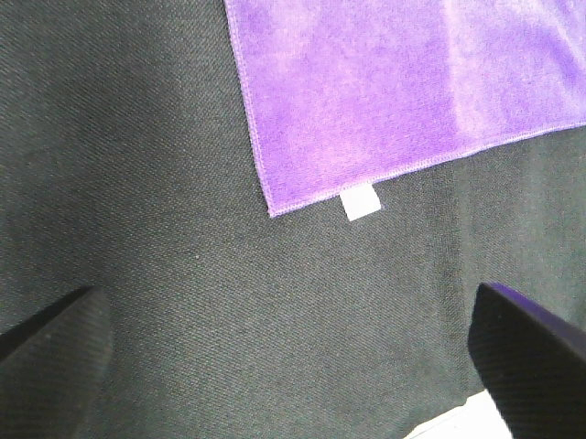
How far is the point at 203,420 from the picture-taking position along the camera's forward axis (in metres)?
0.28

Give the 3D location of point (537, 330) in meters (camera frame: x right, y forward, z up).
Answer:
(0.051, 0.094, -0.027)

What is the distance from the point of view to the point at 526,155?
38.4 centimetres

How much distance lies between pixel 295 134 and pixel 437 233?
0.14 meters

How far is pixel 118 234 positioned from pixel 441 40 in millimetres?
258

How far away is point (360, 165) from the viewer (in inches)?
12.30

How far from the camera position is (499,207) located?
37.6cm

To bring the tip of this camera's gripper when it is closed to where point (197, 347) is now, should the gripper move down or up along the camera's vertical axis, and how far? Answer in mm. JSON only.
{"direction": "down", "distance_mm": 58}

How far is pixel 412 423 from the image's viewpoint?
1.177 feet

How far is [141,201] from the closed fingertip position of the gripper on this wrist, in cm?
15.8

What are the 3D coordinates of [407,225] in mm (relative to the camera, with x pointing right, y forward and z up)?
(87, 337, -19)

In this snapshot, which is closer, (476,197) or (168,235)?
(168,235)

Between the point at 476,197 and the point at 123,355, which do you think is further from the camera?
the point at 476,197

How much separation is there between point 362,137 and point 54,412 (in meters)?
0.25

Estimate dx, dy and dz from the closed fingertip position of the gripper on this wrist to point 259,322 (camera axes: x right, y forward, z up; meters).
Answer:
(-0.020, 0.169, -0.047)

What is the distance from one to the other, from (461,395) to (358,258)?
0.17 meters

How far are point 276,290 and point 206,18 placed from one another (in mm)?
170

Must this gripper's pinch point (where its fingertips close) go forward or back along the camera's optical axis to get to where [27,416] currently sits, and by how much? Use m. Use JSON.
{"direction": "back", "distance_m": 0.036}

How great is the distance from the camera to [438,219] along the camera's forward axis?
0.35m

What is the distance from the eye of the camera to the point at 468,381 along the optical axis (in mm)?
382

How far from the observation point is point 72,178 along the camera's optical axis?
9.26 inches

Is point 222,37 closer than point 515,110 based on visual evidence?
Yes

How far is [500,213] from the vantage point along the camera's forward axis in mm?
378

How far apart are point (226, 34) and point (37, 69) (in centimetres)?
10.0

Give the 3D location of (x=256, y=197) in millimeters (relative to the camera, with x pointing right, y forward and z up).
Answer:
(-22, 284, 2)
